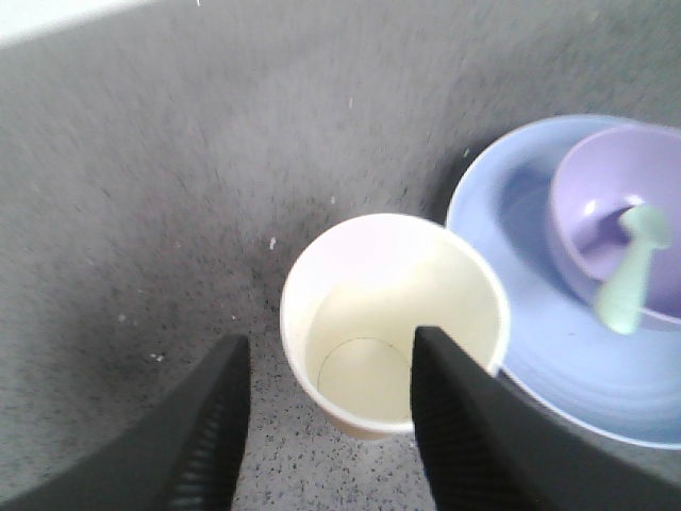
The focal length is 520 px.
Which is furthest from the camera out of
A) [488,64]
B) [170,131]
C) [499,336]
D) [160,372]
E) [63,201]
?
[488,64]

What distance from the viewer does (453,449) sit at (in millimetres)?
92

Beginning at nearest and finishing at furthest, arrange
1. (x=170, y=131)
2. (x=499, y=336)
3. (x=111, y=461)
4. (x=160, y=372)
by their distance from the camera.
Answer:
(x=111, y=461)
(x=499, y=336)
(x=160, y=372)
(x=170, y=131)

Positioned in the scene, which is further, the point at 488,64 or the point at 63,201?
the point at 488,64

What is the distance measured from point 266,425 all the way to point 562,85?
342 mm

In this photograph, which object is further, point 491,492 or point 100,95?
point 100,95

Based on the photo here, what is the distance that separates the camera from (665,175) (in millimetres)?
351

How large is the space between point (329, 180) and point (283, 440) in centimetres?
17.9

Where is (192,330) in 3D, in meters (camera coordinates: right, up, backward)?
(-0.082, -0.060, -0.329)

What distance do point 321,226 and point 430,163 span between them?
0.096 meters

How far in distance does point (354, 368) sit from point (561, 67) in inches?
12.08

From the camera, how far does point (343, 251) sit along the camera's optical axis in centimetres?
23.7

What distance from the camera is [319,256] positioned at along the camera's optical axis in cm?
22.8

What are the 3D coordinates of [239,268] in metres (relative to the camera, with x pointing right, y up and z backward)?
(-0.056, -0.023, -0.350)

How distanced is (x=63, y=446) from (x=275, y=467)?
11.9 cm

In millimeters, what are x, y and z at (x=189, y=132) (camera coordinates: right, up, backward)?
(-103, 78, -405)

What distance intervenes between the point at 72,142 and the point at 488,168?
30.6cm

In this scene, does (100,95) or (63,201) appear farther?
(100,95)

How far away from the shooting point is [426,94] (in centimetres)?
42.2

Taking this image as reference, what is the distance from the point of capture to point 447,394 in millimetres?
94

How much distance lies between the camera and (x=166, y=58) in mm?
442

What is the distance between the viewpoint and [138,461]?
2.75 inches

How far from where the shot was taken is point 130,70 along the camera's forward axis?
43.6 cm
